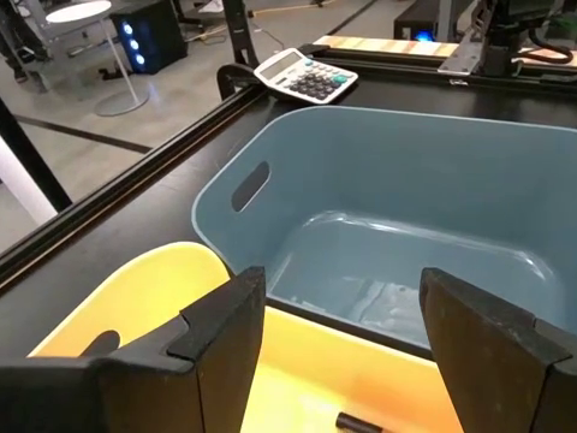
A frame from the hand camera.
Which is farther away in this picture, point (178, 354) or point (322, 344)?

point (322, 344)

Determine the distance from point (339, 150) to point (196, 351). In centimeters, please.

roughly 35.1 centimetres

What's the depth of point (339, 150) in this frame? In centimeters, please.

roughly 39.6 centimetres

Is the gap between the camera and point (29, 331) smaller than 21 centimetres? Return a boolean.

false

